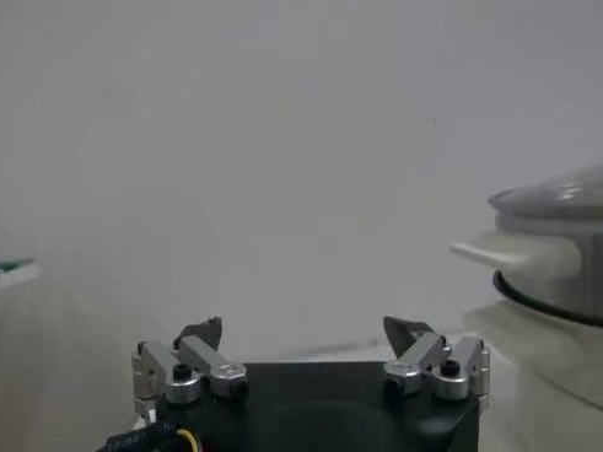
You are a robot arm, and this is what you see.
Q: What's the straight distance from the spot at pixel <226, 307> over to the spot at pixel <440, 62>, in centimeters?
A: ~48.4 cm
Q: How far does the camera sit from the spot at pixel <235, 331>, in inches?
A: Its depth is about 24.5 in.
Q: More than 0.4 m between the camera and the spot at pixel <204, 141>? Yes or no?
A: yes
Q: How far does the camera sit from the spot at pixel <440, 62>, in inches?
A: I'd estimate 23.5 in.
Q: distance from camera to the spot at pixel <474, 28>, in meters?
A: The spot at pixel <474, 28> sits about 0.594 m away.
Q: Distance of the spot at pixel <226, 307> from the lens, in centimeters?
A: Looks like 61.9 cm.
